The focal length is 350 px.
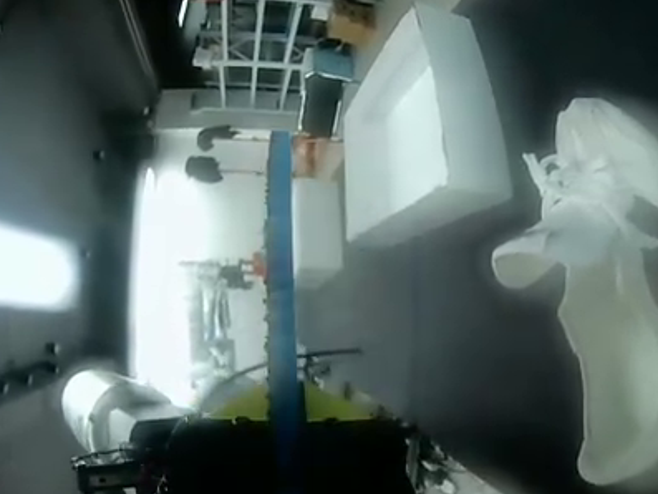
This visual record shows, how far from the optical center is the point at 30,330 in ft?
7.97

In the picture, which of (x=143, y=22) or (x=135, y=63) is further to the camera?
(x=135, y=63)

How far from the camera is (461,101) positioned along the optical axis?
1.235 ft

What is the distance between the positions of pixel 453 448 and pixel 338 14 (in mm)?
3209

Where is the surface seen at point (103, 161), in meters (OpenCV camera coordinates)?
(-3.061, -1.204, 3.985)

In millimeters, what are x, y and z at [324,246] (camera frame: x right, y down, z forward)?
(-16, -2, 1117)

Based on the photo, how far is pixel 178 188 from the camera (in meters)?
4.36

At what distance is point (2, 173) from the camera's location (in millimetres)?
1878

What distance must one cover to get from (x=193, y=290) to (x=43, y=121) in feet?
8.56

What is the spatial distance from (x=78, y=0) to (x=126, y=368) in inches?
177.77

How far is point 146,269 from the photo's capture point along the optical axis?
4136 mm

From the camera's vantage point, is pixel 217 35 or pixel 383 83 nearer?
pixel 383 83

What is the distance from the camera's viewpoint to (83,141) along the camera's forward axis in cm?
329.2

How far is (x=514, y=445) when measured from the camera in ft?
1.07

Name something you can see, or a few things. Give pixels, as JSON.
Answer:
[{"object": "insole", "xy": [280, 236]}, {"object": "shoe", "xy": [625, 302]}, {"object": "lid", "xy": [438, 128]}]

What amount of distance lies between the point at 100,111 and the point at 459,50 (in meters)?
4.64

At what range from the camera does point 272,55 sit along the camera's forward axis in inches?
147.37

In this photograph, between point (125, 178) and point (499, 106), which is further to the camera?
point (125, 178)
